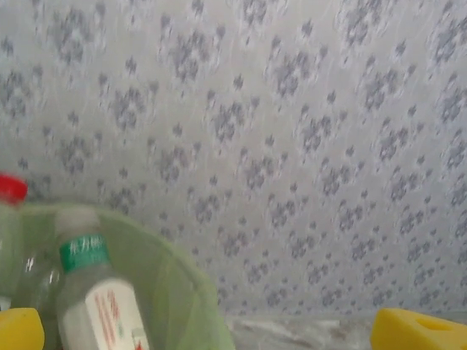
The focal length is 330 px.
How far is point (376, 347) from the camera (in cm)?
9.2
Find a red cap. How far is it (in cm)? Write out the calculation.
Location: (5, 189)
Edges: (3, 201), (10, 174)
Apparent size = √((10 − 3)² + (201 − 174)²) = 28 px
Actual size ≈ 2.6 cm
Distance from the camera = focal length × actual size / apparent size = 330 × 2.6 / 28 = 30.6 cm
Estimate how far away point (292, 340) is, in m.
0.585
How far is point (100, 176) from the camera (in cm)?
41.1
